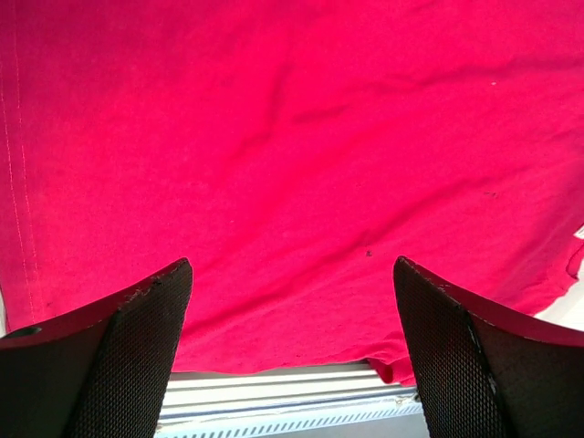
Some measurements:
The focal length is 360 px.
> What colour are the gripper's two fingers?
The gripper's fingers are black.
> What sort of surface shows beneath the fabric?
The fabric is lying on a pale, whitish surface with a ridged edge.
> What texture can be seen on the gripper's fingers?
Fine ridges or lines
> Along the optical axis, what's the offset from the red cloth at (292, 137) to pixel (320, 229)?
Pixel (320, 229) sits 55 mm further back.
